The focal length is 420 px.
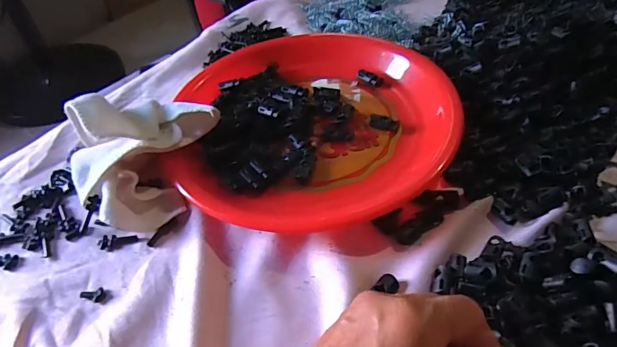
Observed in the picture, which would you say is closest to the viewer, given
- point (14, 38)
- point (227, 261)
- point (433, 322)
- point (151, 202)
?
point (433, 322)

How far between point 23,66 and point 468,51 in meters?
1.274

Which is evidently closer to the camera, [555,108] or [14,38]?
[555,108]

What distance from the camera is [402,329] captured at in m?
0.186

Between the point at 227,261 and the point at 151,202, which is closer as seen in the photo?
the point at 227,261

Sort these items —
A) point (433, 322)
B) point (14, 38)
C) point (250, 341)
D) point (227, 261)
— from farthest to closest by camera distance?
point (14, 38), point (227, 261), point (250, 341), point (433, 322)

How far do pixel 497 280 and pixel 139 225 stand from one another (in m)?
0.262

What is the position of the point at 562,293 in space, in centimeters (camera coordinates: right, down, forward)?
(15.5, 7.4, 25.5)

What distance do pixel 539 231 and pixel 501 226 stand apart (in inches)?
1.00

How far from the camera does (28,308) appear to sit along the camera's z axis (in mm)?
283

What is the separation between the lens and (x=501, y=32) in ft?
1.369

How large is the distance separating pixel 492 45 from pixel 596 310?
26.1cm

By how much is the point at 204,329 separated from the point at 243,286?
3.9 centimetres

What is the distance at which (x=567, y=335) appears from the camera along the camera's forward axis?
9.52 inches

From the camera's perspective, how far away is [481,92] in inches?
15.11

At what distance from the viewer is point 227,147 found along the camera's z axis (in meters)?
0.359

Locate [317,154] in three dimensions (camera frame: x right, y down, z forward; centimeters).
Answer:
(0.7, -1.6, 35.5)

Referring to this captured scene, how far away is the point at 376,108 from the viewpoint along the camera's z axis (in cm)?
40.0

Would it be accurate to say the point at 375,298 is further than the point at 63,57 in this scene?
No

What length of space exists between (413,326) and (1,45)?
143.3 cm

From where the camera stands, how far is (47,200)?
0.347 metres

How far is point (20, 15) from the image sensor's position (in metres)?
1.093

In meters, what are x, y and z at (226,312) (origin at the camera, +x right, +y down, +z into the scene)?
(-0.055, 0.093, 0.280)
